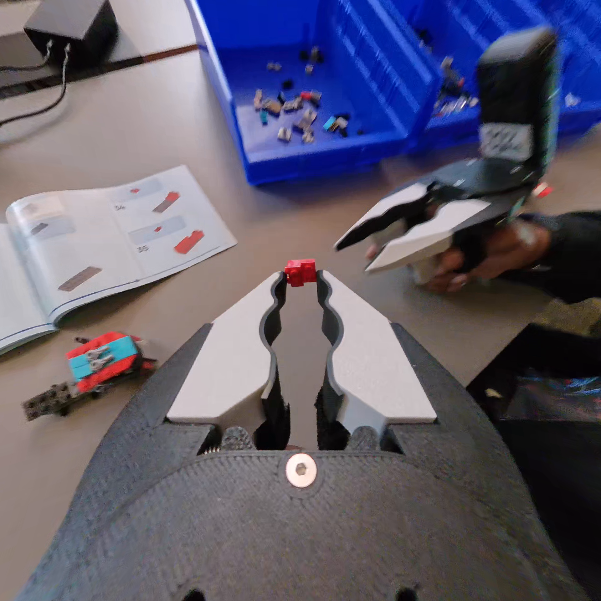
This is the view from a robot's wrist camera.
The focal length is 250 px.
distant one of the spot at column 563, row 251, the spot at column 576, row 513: The spot at column 563, row 251
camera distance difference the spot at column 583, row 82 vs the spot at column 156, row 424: 38.6 centimeters
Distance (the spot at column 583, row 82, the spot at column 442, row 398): 72.9 centimeters
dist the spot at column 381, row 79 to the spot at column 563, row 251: 28.4 centimeters
